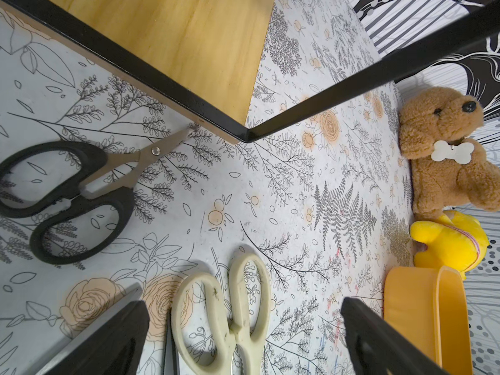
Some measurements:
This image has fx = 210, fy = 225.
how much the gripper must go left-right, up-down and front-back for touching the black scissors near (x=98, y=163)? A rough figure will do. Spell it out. eight centimetres left, five centimetres up, five centimetres forward
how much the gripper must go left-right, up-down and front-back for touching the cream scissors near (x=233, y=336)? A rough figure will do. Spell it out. zero centimetres left, seven centimetres down, three centimetres forward
